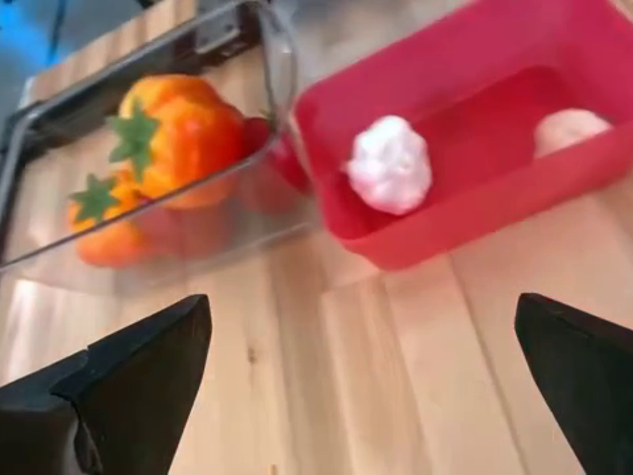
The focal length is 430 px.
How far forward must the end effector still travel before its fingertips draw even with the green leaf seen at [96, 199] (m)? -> 0.222 m.
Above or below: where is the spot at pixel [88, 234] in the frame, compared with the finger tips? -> Above.
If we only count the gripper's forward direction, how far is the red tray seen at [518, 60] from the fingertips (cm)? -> 22.8 cm.
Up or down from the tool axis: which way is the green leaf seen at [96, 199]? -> Down.
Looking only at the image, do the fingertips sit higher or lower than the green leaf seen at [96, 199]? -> Lower.
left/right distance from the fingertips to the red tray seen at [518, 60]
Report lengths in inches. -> Right by 4.9 in.
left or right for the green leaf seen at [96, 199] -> Left.
